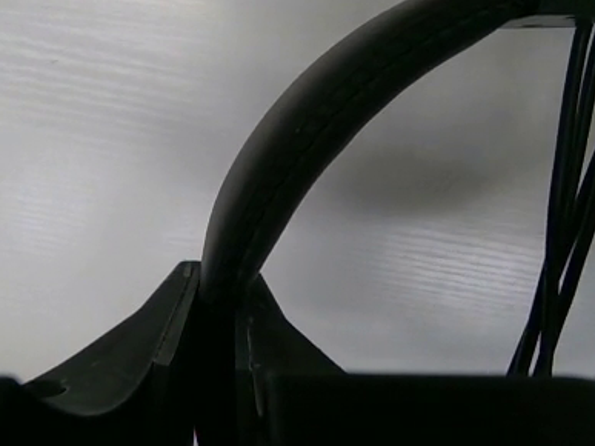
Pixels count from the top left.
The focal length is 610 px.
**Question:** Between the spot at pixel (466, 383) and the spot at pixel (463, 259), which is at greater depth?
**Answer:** the spot at pixel (463, 259)

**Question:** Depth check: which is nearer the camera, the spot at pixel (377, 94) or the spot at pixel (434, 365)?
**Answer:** the spot at pixel (377, 94)

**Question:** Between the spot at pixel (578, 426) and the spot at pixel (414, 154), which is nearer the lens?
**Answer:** the spot at pixel (578, 426)

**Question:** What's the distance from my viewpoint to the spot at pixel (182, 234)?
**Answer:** 26.1 cm

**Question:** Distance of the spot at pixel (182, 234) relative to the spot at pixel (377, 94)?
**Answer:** 16.7 cm

